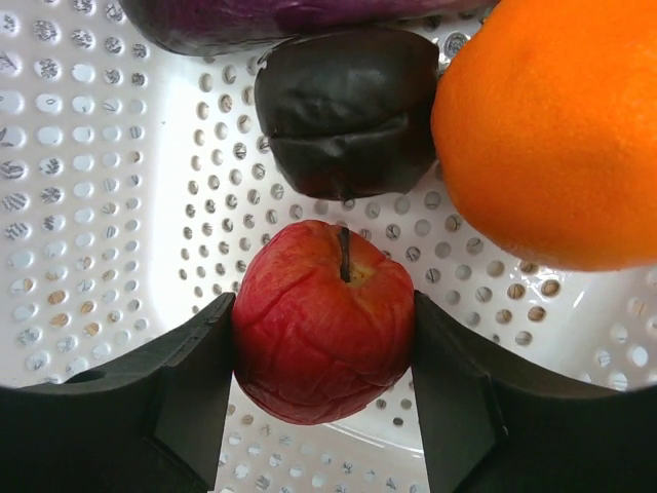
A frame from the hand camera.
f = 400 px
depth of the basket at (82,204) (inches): 6.5
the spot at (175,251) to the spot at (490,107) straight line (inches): 6.7
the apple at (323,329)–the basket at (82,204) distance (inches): 4.8
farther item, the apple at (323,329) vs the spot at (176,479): apple at (323,329)
